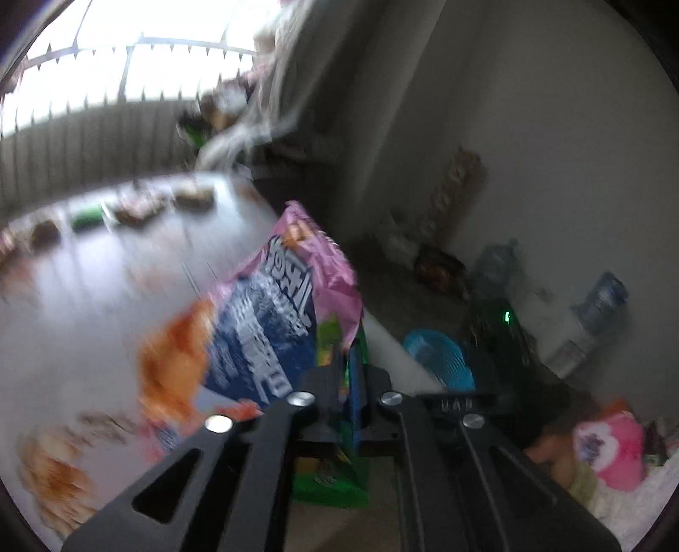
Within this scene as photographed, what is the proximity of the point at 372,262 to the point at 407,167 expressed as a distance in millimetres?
669

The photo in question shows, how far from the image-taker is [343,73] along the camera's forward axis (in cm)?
103.5

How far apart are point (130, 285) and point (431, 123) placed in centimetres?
171.7

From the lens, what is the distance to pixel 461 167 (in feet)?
4.373

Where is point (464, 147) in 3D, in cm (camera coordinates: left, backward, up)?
(-75.6, -129.2, 83.9)

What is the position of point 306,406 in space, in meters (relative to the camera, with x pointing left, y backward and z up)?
(0.010, -0.073, -0.036)

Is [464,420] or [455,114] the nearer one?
[464,420]

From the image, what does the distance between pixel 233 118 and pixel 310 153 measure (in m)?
0.528

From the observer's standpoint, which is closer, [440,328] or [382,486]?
[382,486]

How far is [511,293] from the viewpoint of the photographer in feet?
5.146

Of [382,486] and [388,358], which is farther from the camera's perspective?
[388,358]

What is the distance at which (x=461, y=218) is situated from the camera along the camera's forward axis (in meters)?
1.617

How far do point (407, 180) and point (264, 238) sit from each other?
1.489m

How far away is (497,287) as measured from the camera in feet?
4.678

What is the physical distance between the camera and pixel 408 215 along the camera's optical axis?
181.3cm

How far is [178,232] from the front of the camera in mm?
349

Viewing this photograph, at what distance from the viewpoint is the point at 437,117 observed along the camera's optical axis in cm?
133.2

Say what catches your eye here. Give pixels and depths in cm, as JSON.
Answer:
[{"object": "blue basket", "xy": [441, 357], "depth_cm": 82.3}]
